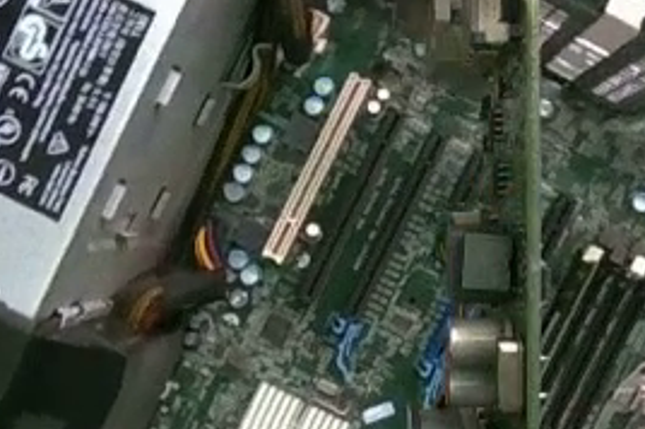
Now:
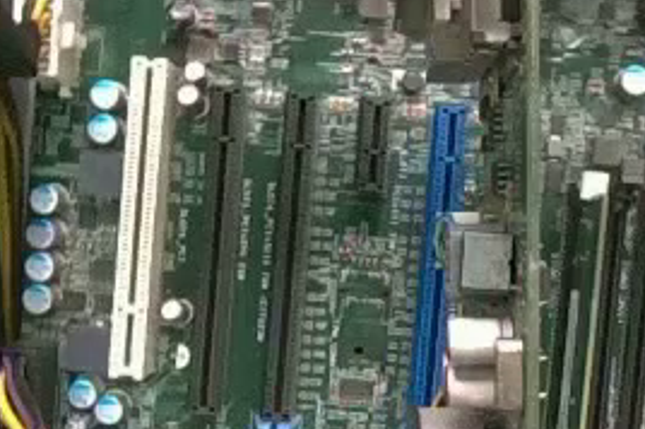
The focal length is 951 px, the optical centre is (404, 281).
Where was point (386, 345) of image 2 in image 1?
[430, 303]
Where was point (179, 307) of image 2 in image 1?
[317, 230]
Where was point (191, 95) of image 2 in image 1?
[375, 107]
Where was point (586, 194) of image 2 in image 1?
[586, 257]
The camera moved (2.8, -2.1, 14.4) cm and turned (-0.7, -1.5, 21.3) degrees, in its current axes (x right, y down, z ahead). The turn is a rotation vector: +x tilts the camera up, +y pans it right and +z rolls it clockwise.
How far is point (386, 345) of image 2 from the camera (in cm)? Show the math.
In image 1: (430, 303)
Lens distortion: small
Corrected for the turn = (430, 303) rotated by (0.7, 1.5, -21.3) degrees = (458, 276)
Shift in x = 458 - 386 = 72 px
Pixels from centre = 458 - 404 = 54 px
Depth = (focal length * move right - pixels from centre * move ahead) / shift = (951 * 2.8 - 54 * 14.4) / 72 = (2662.8 - 777.6) / 72 = 1885.2 / 72 = 26.2 cm
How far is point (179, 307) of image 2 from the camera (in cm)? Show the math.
In image 1: (317, 230)
Lens distortion: small
Corrected for the turn = (317, 230) rotated by (0.7, 1.5, -21.3) degrees = (327, 249)
Shift in x = 327 - 179 = 148 px
Pixels from centre = 327 - 404 = -77 px
Depth = (focal length * move right - pixels from centre * move ahead) / shift = (951 * 2.8 - (-77) * 14.4) / 148 = (2662.8 - (-1108.8)) / 148 = 3771.6 / 148 = 25.5 cm
